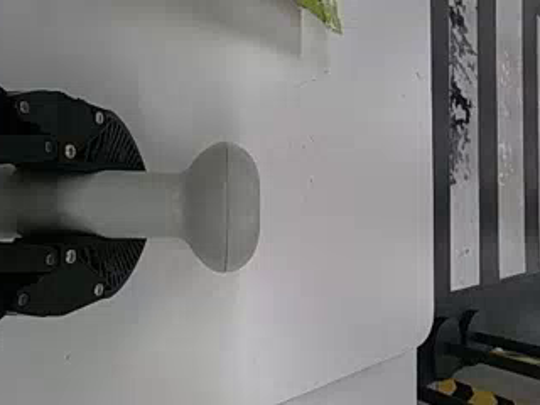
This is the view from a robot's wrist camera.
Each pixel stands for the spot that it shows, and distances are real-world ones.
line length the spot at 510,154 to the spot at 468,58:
89.3 centimetres
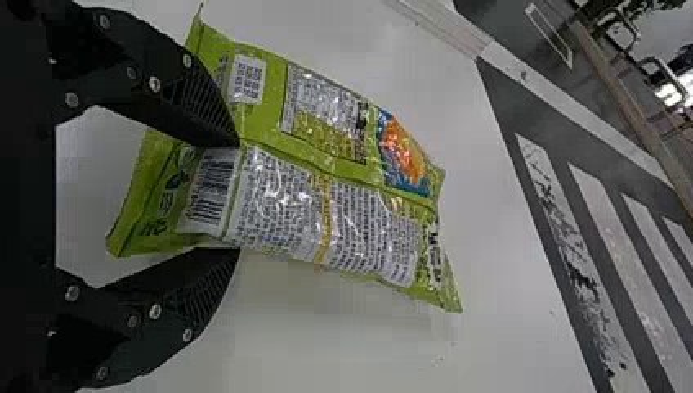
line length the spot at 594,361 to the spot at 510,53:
300.6 centimetres
